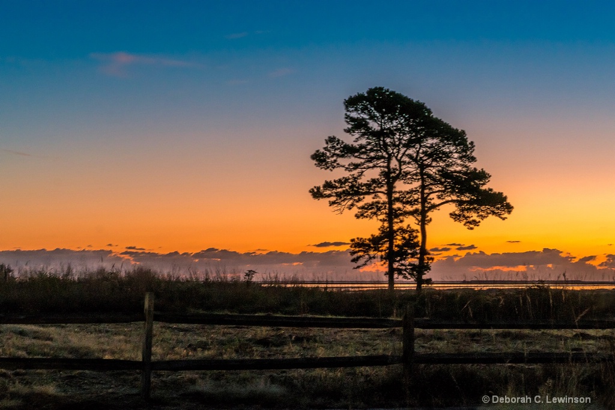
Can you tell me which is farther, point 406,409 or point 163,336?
point 163,336

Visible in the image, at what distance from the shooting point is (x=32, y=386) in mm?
10156

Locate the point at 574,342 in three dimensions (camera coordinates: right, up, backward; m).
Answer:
(6.93, -3.58, -14.48)

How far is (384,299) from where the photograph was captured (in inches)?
789

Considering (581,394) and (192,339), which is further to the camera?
(192,339)

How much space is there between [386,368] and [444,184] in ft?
69.0

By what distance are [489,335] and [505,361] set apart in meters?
6.12

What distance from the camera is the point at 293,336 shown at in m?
14.8

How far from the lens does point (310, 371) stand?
11.1 metres

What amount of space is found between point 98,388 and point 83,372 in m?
1.31

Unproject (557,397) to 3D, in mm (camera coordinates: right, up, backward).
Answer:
(3769, -2898, -8422)

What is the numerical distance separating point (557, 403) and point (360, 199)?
73.3 ft

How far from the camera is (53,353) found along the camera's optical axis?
13070mm

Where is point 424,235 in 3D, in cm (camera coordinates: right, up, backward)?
(629, -163, -3000)

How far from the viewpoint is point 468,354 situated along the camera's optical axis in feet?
32.1

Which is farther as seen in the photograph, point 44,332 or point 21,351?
point 44,332

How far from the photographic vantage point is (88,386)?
10.6 metres

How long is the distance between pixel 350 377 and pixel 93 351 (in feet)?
21.8

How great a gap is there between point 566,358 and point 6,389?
985 centimetres

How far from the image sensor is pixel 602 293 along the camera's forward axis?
20.2 m

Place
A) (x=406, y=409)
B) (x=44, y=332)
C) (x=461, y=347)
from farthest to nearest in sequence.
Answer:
(x=44, y=332) > (x=461, y=347) > (x=406, y=409)

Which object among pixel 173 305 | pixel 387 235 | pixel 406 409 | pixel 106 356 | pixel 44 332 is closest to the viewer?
pixel 406 409

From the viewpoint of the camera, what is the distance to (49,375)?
11188 mm
